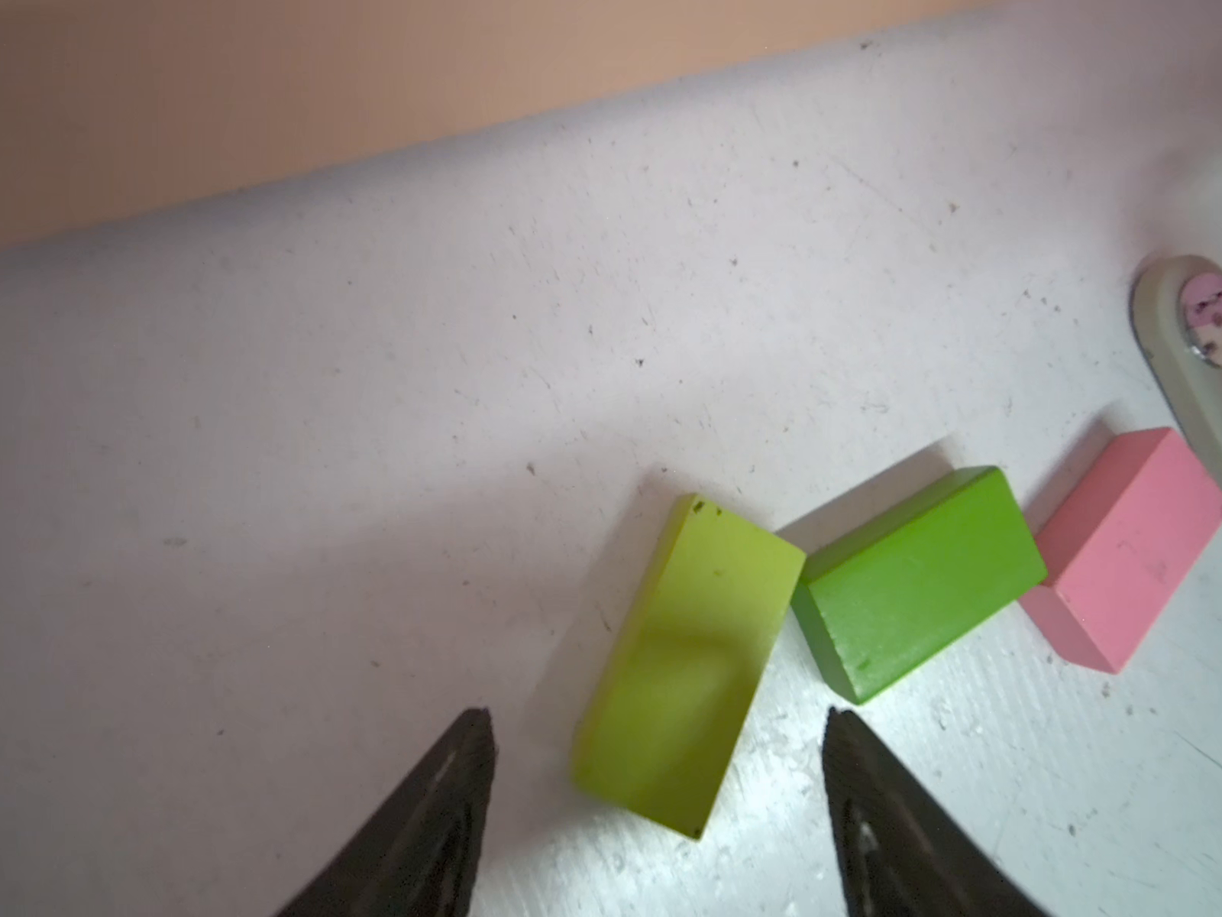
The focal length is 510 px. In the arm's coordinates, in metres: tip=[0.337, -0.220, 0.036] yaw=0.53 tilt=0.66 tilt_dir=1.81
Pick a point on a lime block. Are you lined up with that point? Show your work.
Lime block: pixel (680, 659)
Spot straight below the gripper: (645, 725)
Offset right in the image ≈ 0.007 m
Offset up in the image ≈ 0.012 m
Image right, in the arm's axes = (cos(yaw), sin(yaw)) = (cos(0.53), sin(0.53)) = (0.863, 0.506)
Image up, in the arm's axes = (-sin(yaw), cos(yaw)) = (-0.506, 0.863)
Move = offset right × image right + offset up × image up = 0.007 × (0.863, 0.506) + 0.012 × (-0.506, 0.863) = (0.000, 0.014) m
New position = tip + move = (0.337, -0.220) + (0.000, 0.014) = (0.337, -0.206) m
Distance to move = √(0.000² + 0.014²) = 0.014 m
Lined up (within 0.02 m)? 0.014 < 0.02, so yes
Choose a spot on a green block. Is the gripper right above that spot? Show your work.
Green block: pixel (916, 578)
Spot straight below the gripper: (645, 725)
Offset right in the image ≈ 0.063 m
Offset up in the image ≈ 0.026 m
Image right, in the arm's axes = (cos(yaw), sin(yaw)) = (cos(0.53), sin(0.53)) = (0.863, 0.506)
Image up, in the arm's axes = (-sin(yaw), cos(yaw)) = (-0.506, 0.863)
Move = offset right × image right + offset up × image up = 0.063 × (0.863, 0.506) + 0.026 × (-0.506, 0.863) = (0.041, 0.054) m
New position = tip + move = (0.337, -0.220) + (0.041, 0.054) = (0.378, -0.166) m
Distance to move = √(0.041² + 0.054²) = 0.068 m
Lined up (within 0.02 m)? 0.068 ≥ 0.02, so no
